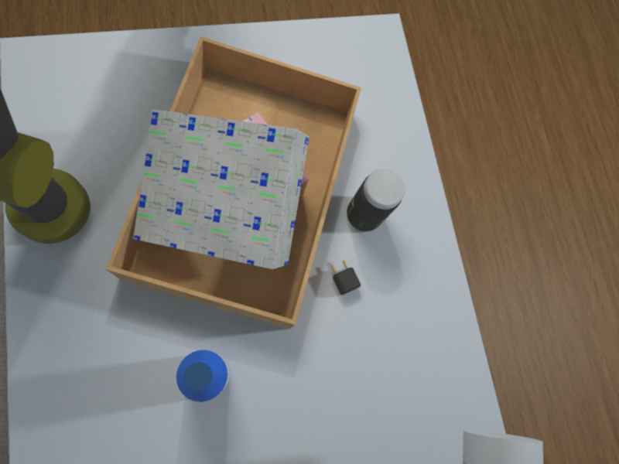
Between the charger near x=346, y=279 and the point at x=275, y=13, the distance is 55 inches.
Between the jar near x=375, y=199 and the bottle near x=202, y=375, the one lying at greater depth is the jar.
From the viewpoint of this photo, the point at x=275, y=13 is 71 inches away.
The photo places the box near x=221, y=187 at a depth of 25 inches.
The Euclidean distance from the box near x=221, y=187 to the jar near x=375, y=199 measures 8 inches.
The charger near x=346, y=279 is at a depth of 29 inches.
Between the point at x=334, y=94 and the point at x=10, y=215, the nearer to the camera turns out to be the point at x=10, y=215.
